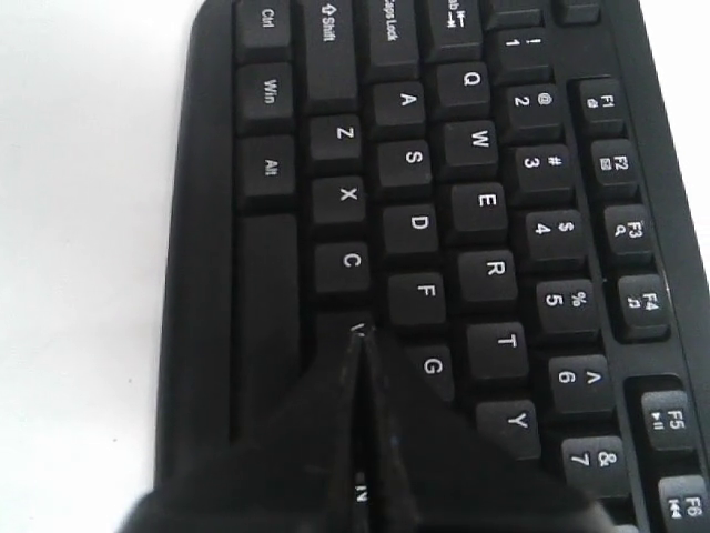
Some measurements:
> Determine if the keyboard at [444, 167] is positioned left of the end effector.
no
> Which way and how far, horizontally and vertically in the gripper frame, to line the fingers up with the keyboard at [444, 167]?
right: 2.4 cm / up: 4.0 cm
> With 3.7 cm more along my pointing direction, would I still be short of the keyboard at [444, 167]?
yes
